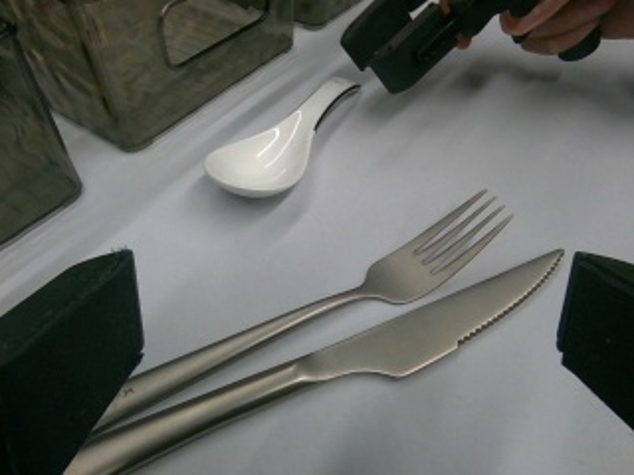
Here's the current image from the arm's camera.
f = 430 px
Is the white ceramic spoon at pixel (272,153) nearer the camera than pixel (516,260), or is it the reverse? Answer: Pixel (516,260) is in front.
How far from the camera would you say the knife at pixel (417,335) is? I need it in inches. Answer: About 6.5in from the camera.
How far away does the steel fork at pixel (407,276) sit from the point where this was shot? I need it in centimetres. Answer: 18.3cm or so.
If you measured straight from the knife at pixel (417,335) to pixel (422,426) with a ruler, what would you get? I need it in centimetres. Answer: They're about 3.3cm apart.
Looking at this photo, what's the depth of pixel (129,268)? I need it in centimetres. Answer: Around 8.1cm.
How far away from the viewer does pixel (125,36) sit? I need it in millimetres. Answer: It's 187mm away.
